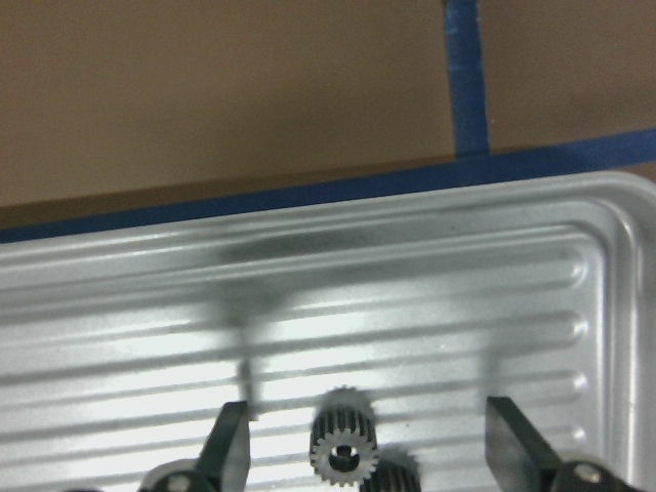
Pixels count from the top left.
Prompt: What depth does the camera see the ribbed silver metal tray at (308, 231) at? Report lengths in cm. Leave out the unit.
Response: 14

Prompt: What depth does the camera see the small toothed steel gear at (343, 448) at? Report lengths in cm. Leave out the unit.
Response: 15

Prompt: What depth does the camera see pixel (387, 360) at? Report lengths in cm. Leave out the unit.
Response: 15

Prompt: What depth does the camera see pixel (516, 261) at? Report lengths in cm. Leave out the unit.
Response: 14

Prompt: What depth does the camera see pixel (504, 172) at? Report lengths in cm. Leave out the unit.
Response: 14

Prompt: What depth does the camera see pixel (226, 255) at? Report lengths in cm. Leave out the unit.
Response: 14

Prompt: Estimate how far from the lens pixel (292, 81) is. Report lengths in cm. Leave out the unit.
Response: 13

